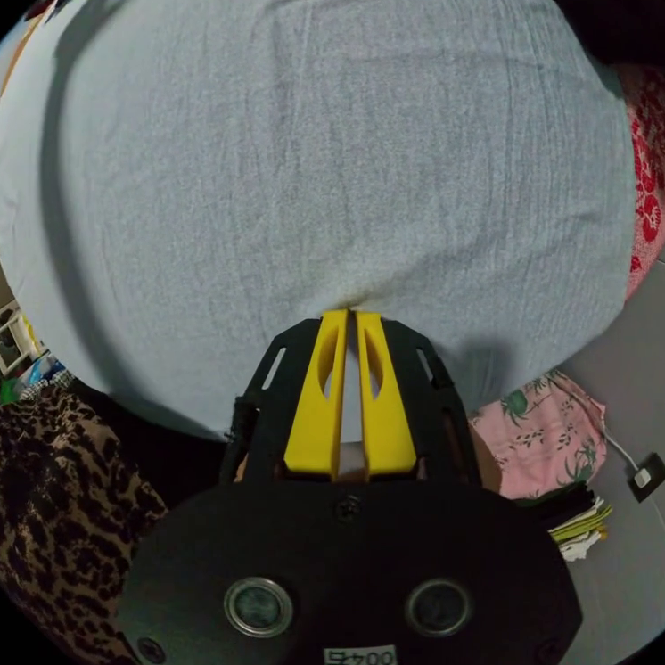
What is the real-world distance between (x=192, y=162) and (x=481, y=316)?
0.251m

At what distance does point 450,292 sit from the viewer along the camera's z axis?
0.169 m

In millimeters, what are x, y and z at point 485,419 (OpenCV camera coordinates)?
(477, 280, 661)

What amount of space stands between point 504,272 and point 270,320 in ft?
0.615

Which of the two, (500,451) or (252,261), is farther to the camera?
(500,451)

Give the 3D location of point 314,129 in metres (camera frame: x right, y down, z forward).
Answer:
(-0.014, -0.126, 0.123)

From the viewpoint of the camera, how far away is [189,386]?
244mm

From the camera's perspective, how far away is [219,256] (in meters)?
0.171

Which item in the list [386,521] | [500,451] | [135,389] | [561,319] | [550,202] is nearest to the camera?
[386,521]

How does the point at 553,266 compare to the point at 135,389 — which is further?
the point at 135,389

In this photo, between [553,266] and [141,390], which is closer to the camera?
[553,266]

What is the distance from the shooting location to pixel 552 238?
0.443ft

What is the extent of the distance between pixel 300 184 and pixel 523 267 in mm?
175

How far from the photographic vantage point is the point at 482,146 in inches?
4.50

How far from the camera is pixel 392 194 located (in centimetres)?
14.0

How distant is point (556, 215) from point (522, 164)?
1.95 inches

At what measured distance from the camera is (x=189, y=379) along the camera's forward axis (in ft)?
0.781

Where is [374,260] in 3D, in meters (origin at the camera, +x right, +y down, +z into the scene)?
(0.029, -0.049, 0.163)

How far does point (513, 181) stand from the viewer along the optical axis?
0.121 m

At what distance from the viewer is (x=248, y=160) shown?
136 mm

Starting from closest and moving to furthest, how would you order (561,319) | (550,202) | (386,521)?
1. (386,521)
2. (550,202)
3. (561,319)

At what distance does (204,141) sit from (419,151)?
0.147m
